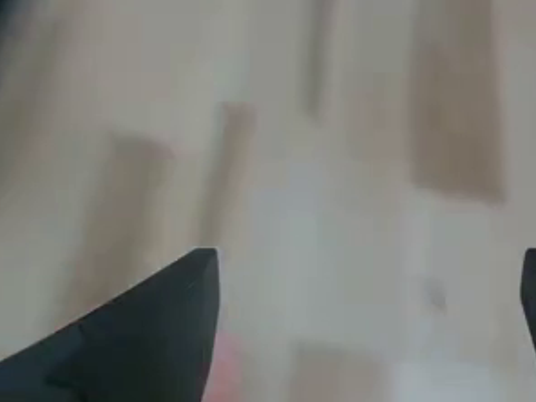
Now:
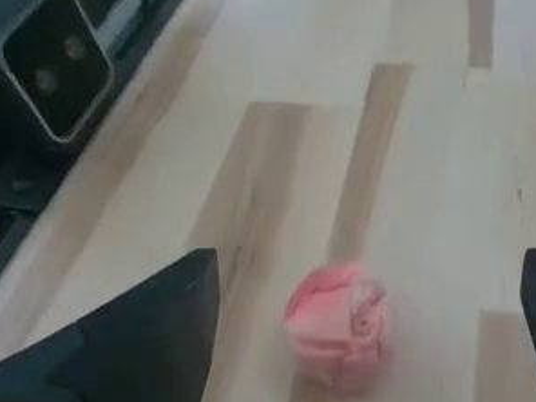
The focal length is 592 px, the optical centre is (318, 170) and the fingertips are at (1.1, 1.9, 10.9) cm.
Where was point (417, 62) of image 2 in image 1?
[255, 105]
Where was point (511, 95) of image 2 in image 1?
[332, 145]
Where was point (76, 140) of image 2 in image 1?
out of view
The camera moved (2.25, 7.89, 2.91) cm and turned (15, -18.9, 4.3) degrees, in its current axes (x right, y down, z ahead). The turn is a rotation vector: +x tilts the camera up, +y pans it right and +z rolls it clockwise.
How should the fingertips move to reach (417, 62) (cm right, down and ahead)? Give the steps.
In image 1: (255, 105)
Lens distortion: small
Corrected for the turn = (255, 105) rotated by (-15, 18.9, -4.3) degrees = (455, 260)
Shift in y = 260 - 62 = 198 px
Pixels from centre = 260 - 170 = 90 px
Depth = (focal length * move down - pixels from centre * move ahead) / shift = (592 * 7.89 - 90 * 2.91) / 198 = (4670.88 - 261.9) / 198 = 4408.98 / 198 = 22.3 cm
Right of the camera = (x - centre x) * depth / focal length = (417 - 318) * 22.3 / 592 = 3.7 cm
Down from the camera = (y - centre y) * depth / focal length = (62 - 170) * 22.3 / 592 = -4.1 cm
From the fingertips = (right, down, depth) - fingertips = (3.7, -4.1, 22.3) - (1.1, 1.9, 10.9) = (2.6, -6.0, 11.4) cm
Between the fingers? no
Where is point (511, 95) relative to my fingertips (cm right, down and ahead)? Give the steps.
In image 1: (332, 145)
Lens distortion: small
Corrected for the turn = (332, 145) rotated by (-15, 18.9, -4.3) degrees = (544, 298)
Shift in y = 298 - 95 = 203 px
Pixels from centre = 298 - 170 = 128 px
Depth = (focal length * move down - pixels from centre * move ahead) / shift = (592 * 7.89 - 128 * 2.91) / 203 = (4670.88 - 372.48) / 203 = 4298.4 / 203 = 21.2 cm
Right of the camera = (x - centre x) * depth / focal length = (511 - 318) * 21.2 / 592 = 6.9 cm
Down from the camera = (y - centre y) * depth / focal length = (95 - 170) * 21.2 / 592 = -2.7 cm
From the fingertips = (right, down, depth) - fingertips = (6.9, -2.7, 21.2) - (1.1, 1.9, 10.9) = (5.8, -4.6, 10.3) cm
Between the fingers? no
